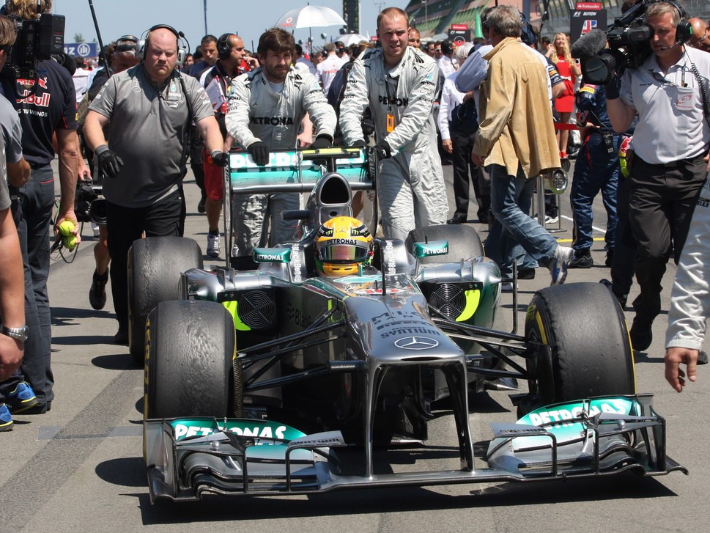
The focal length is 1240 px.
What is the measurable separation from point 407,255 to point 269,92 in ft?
9.55

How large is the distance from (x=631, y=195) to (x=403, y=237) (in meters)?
2.02

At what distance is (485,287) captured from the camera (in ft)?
21.7

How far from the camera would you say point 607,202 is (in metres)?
11.5

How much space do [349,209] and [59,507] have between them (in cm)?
250

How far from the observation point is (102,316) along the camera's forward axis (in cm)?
959

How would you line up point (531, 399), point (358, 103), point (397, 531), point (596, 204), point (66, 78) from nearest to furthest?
point (397, 531), point (531, 399), point (66, 78), point (358, 103), point (596, 204)

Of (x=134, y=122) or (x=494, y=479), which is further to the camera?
(x=134, y=122)

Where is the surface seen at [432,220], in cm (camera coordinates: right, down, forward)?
(57, -34, 911)

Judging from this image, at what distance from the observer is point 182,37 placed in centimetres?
865

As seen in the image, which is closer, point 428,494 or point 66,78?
point 428,494

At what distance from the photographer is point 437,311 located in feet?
20.0

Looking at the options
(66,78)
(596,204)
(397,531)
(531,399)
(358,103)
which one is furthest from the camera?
(596,204)

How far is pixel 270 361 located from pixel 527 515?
64.4 inches

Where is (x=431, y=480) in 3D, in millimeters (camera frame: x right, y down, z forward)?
(294, 818, 4743)

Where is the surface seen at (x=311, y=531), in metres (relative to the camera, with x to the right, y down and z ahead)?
(-0.17, 1.01, 4.73)

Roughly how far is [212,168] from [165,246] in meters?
4.07

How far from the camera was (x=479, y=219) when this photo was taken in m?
14.5

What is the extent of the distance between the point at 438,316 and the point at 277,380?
100 centimetres

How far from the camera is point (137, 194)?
803 centimetres

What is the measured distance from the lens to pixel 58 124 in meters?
7.11

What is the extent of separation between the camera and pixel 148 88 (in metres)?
7.90

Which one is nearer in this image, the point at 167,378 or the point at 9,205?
the point at 9,205
